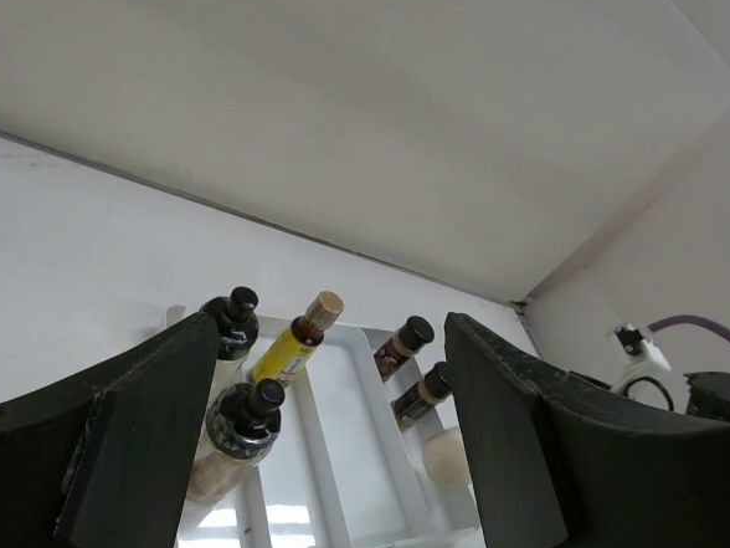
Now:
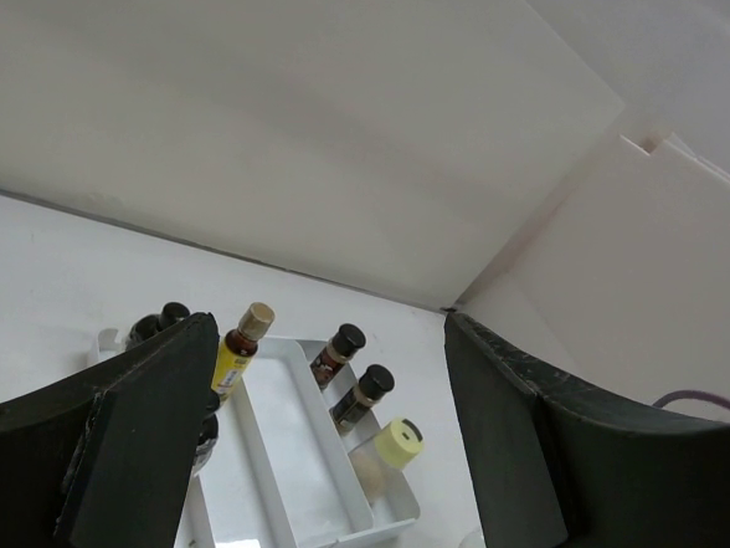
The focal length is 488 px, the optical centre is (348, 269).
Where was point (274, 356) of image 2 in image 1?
[338, 343]
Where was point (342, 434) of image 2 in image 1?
[402, 429]
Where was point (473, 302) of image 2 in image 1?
[545, 297]
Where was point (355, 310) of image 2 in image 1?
[424, 299]
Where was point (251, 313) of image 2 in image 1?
[319, 302]
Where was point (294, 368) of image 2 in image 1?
[358, 357]
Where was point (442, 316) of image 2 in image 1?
[511, 310]
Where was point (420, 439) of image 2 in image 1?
hidden
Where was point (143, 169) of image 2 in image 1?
[217, 144]
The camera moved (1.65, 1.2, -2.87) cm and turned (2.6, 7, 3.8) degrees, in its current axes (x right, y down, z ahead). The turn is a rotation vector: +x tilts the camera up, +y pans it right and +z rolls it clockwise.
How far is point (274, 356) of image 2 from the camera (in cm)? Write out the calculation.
Same point in image 1: (338, 343)
Lens distortion: small
With the camera's turn undone = (338, 343) rotated by (-2.6, -7, -3.8) degrees = (283, 369)
Shift in y = 369 - 356 = 13 px
Pixels from centre = 369 - 269 = 100 px
Depth = (focal length * move down - pixels from centre * move ahead) / shift = (488 * 1.2 - 100 * (-2.87)) / 13 = (585.6 - (-287)) / 13 = 872.6 / 13 = 67.1 cm
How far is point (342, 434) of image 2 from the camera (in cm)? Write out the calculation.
Same point in image 1: (402, 429)
Lens distortion: small
With the camera's turn undone = (402, 429) rotated by (-2.6, -7, -3.8) degrees = (354, 451)
Shift in y = 451 - 434 = 17 px
Pixels from centre = 451 - 269 = 182 px
Depth = (focal length * move down - pixels from centre * move ahead) / shift = (488 * 1.2 - 182 * (-2.87)) / 17 = (585.6 - (-522.34)) / 17 = 1107.94 / 17 = 65.2 cm
